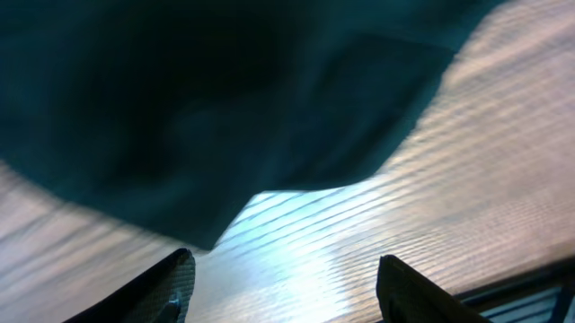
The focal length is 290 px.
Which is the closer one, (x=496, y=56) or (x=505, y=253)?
(x=496, y=56)

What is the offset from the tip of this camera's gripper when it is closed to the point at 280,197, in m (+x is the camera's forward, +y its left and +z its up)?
(0.067, 0.003, 0.014)

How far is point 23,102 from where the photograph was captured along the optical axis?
117 mm

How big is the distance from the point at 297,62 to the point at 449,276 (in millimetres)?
205

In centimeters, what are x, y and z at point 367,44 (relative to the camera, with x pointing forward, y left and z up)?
(13.2, -3.5, 5.4)

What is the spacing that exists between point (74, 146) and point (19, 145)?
0.069 ft

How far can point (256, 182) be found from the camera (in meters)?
0.155

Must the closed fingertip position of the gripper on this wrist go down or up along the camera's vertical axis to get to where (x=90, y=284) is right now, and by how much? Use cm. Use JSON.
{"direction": "down", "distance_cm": 3.7}

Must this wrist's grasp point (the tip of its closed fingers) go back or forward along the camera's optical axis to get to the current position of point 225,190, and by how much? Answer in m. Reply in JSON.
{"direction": "forward", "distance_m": 0.058}

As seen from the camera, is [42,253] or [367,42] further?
[42,253]

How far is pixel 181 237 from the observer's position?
0.534 feet

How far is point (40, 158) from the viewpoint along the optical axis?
0.129 meters

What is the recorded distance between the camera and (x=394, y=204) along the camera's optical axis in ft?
0.590

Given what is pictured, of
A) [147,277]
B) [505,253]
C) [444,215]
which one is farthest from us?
[505,253]

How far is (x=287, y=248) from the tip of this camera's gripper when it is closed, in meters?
0.088

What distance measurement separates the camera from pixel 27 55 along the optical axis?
0.361 feet

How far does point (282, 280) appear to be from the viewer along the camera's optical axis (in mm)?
194

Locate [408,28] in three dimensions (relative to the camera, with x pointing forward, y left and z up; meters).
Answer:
(0.132, -0.054, 0.061)

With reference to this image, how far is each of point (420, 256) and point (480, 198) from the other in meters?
0.057

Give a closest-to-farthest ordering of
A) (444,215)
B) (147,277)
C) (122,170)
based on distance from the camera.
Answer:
(147,277) → (122,170) → (444,215)

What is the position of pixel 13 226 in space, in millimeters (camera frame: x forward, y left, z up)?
(142, 135, -32)

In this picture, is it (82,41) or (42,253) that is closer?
(82,41)

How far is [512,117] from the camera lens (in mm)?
165

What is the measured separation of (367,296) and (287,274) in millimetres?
71

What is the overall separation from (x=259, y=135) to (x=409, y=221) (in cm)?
11.6

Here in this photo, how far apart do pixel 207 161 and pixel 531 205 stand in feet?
0.730

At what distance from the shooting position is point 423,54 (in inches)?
5.46
